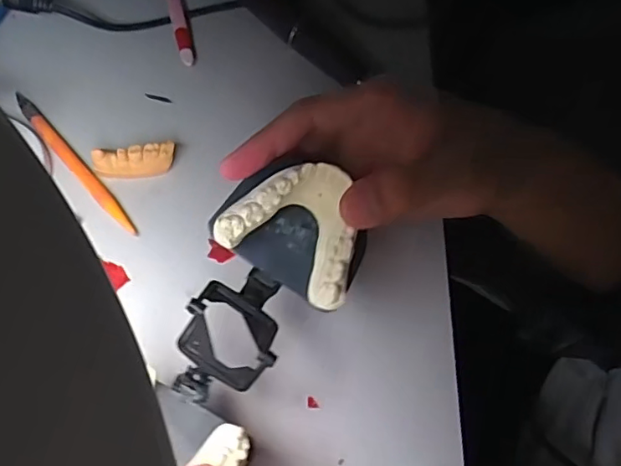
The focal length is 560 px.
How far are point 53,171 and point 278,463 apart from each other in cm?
21.9

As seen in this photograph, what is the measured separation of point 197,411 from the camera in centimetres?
23.0

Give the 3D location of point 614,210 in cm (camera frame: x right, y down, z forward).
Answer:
(17.4, -1.2, 35.1)

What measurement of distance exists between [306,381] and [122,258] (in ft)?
0.408

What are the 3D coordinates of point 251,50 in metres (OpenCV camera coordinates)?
(-0.046, -0.136, 0.419)

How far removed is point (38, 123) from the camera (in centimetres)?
34.5

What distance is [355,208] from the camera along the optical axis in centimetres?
24.6

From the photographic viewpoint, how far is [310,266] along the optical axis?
0.869 feet

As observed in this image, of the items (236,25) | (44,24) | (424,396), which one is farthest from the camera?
(236,25)

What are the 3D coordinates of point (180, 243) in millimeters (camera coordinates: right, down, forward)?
(-77, 6, 322)

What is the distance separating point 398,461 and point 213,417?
99 mm

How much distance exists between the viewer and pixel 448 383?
30.3cm

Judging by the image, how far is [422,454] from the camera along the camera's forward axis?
0.914ft

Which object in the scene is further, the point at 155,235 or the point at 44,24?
the point at 44,24

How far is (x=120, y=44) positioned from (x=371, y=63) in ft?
0.604

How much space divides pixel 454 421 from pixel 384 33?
11.71 inches

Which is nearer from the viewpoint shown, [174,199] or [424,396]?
[424,396]

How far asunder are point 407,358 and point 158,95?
0.793 ft

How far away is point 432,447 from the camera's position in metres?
0.282

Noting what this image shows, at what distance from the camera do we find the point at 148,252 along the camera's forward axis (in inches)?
12.37

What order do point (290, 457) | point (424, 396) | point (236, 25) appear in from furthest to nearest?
point (236, 25)
point (424, 396)
point (290, 457)

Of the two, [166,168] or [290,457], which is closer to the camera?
[290,457]

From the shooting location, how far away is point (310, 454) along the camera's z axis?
0.885 feet
